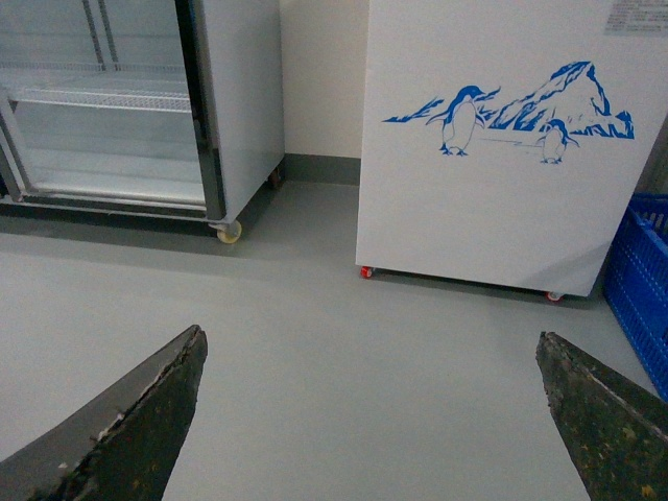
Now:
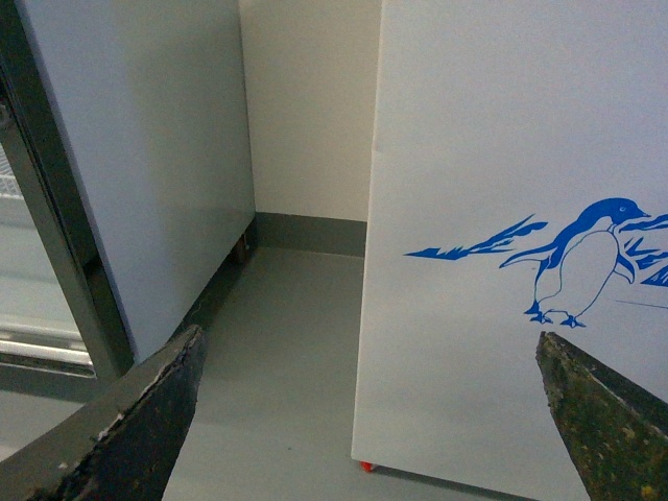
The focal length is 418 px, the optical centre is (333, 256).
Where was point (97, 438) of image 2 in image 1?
on the gripper
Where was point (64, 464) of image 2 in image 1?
on the gripper
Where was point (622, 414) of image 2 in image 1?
on the gripper
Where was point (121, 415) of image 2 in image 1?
on the gripper
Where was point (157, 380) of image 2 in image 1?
on the gripper
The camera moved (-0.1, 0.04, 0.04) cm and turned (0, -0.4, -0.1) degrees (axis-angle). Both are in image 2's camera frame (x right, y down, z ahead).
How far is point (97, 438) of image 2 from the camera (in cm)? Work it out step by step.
Match in image 1: it moves with the camera, so can't triangulate
Depth: about 6.3 cm
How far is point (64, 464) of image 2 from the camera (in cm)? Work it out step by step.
Match in image 1: it moves with the camera, so can't triangulate
Depth: about 5.9 cm
